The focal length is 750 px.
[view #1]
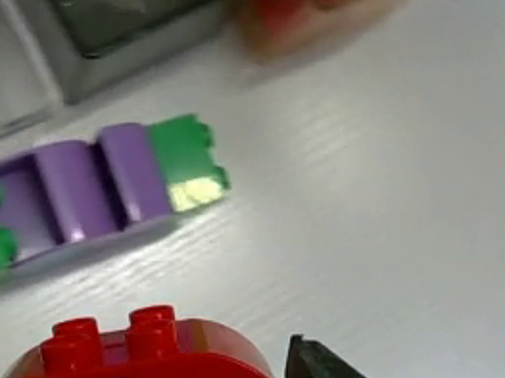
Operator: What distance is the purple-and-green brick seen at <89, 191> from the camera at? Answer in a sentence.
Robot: The picture puts the purple-and-green brick seen at <89, 191> at a depth of 22.8 centimeters.
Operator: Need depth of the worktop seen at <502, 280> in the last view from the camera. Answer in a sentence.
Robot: The camera sees the worktop seen at <502, 280> in the last view at a depth of 34.1 centimeters.
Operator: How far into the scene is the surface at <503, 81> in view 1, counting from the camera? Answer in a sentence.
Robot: The depth of the surface at <503, 81> in view 1 is 36.3 centimeters.
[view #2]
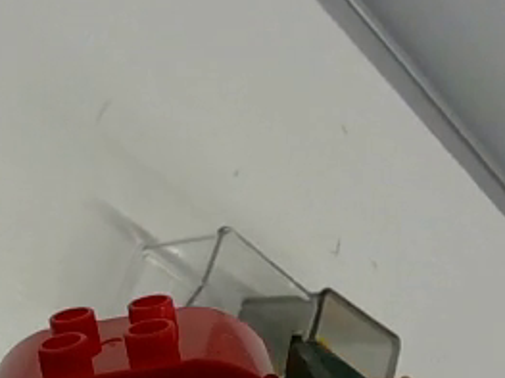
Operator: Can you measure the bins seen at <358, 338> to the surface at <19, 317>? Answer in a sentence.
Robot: As the crow flies, the bins seen at <358, 338> to the surface at <19, 317> is 21.3 centimeters.
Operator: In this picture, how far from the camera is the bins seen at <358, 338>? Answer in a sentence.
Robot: The estimated depth of the bins seen at <358, 338> from the camera is 46.5 centimeters.
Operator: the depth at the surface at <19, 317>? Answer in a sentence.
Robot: The z-distance from the camera to the surface at <19, 317> is 34.7 centimeters.
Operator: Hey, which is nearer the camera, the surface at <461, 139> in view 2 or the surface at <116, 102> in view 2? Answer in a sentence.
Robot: In the comparison between the surface at <461, 139> in view 2 and the surface at <116, 102> in view 2, the closer to the camera is the surface at <116, 102> in view 2.
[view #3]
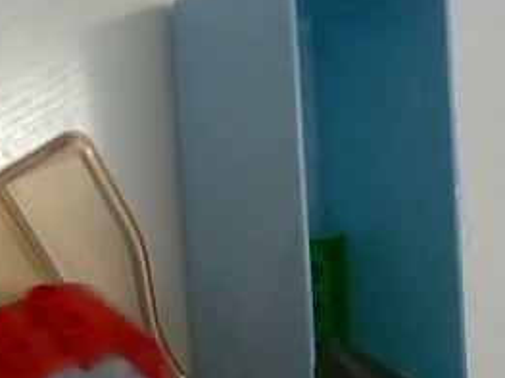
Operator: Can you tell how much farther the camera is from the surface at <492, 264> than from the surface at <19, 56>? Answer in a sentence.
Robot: Depth-wise, the surface at <492, 264> exceeds the surface at <19, 56> by 14.4 centimeters.
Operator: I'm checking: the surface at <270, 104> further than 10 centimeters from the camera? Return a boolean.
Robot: True
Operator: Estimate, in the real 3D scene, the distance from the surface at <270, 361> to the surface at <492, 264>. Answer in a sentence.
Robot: The segment joining the surface at <270, 361> and the surface at <492, 264> has a length of 19.4 centimeters.
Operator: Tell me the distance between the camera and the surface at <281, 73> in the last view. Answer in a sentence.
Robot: The surface at <281, 73> in the last view appears at a camera distance of 23.9 centimeters.
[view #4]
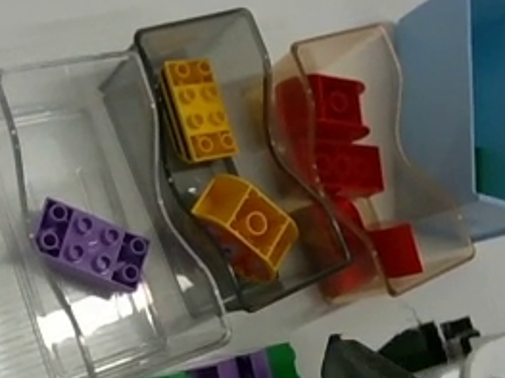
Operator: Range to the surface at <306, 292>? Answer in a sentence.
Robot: The estimated depth of the surface at <306, 292> from the camera is 49.1 centimeters.
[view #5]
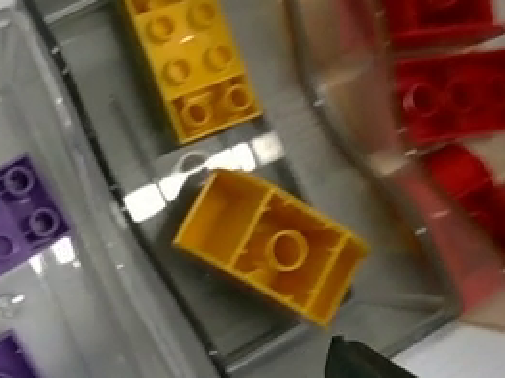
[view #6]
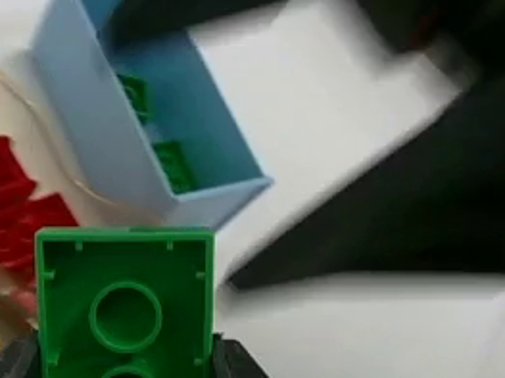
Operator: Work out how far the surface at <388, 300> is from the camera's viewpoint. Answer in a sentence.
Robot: The picture puts the surface at <388, 300> at a depth of 57.3 centimeters.
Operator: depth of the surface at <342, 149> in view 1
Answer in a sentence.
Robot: The depth of the surface at <342, 149> in view 1 is 32.8 centimeters.
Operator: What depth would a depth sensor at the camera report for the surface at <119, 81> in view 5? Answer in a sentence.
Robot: The camera is separated from the surface at <119, 81> in view 5 by 28.1 centimeters.
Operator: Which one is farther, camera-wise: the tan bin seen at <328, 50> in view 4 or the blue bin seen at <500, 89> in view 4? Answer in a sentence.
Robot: Of the tan bin seen at <328, 50> in view 4 and the blue bin seen at <500, 89> in view 4, the camera is farther from the blue bin.
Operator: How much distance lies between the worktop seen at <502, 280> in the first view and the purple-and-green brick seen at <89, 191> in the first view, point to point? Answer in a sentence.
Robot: The real-world distance between the worktop seen at <502, 280> in the first view and the purple-and-green brick seen at <89, 191> in the first view is approximately 19.9 centimeters.
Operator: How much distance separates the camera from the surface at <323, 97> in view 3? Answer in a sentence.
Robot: Relative to the camera, the surface at <323, 97> in view 3 sits at a depth of 32.8 centimeters.
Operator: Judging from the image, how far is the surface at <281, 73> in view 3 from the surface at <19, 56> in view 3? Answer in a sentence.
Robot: distance from the surface at <281, 73> in view 3 to the surface at <19, 56> in view 3 is roughly 9.1 centimeters
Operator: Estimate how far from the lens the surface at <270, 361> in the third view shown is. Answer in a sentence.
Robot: Measured from the camera, the surface at <270, 361> in the third view shown is 24.7 centimeters away.
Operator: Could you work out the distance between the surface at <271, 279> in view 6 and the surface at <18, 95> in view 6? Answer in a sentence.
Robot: The surface at <18, 95> in view 6 lies at a distance from the surface at <271, 279> in view 6 of about 35.0 centimeters.
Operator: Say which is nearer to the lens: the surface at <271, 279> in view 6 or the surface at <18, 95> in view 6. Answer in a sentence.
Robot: Between the surface at <271, 279> in view 6 and the surface at <18, 95> in view 6, the one that comes first in depth is the surface at <271, 279> in view 6.
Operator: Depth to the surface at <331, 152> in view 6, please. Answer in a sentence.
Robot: The camera sees the surface at <331, 152> in view 6 at a depth of 62.7 centimeters.
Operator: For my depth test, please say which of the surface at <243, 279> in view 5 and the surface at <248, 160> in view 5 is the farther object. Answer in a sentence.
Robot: Checking the surface at <243, 279> in view 5 against the surface at <248, 160> in view 5, the farther from the camera turns out to be the surface at <248, 160> in view 5.
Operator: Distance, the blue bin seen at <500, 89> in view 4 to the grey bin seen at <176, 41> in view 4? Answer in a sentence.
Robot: Measured in 3D, the distance from the blue bin seen at <500, 89> in view 4 to the grey bin seen at <176, 41> in view 4 is 27.6 centimeters.
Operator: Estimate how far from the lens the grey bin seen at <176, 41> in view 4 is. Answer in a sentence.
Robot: The grey bin seen at <176, 41> in view 4 lies at roughly 43.5 centimeters from the camera.
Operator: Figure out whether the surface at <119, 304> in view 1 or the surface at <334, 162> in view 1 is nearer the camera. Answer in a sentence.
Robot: Weighing the surface at <334, 162> in view 1 against the surface at <119, 304> in view 1 for camera distance, the nearer is the surface at <119, 304> in view 1.
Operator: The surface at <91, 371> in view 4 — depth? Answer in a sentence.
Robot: The camera depth at the surface at <91, 371> in view 4 is 39.3 centimeters.
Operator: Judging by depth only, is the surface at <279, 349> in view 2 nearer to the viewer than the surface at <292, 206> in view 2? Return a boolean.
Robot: True
